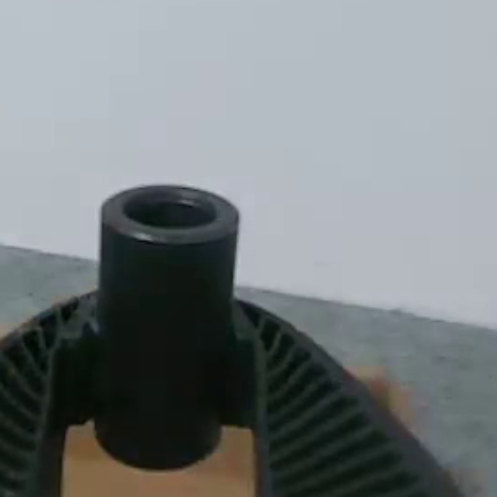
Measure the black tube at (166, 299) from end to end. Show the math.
Physical span ≈ 3.9 cm
Edge pixels: (162, 469), (170, 187)
Apparent span = √((170 − 162)² + (469 − 187)²) = 282 px
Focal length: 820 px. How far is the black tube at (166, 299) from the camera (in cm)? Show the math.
Depth = focal length × physical span ÷ apparent span = 820 × 3.9 ÷ 282 = 11.3 cm
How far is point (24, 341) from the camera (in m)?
0.109
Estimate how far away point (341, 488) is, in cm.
8.3
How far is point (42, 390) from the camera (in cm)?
9.9
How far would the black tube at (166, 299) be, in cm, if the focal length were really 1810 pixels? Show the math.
Depth = focal length × physical span ÷ apparent span = 1810 × 3.9 ÷ 282 = 25.0 cm
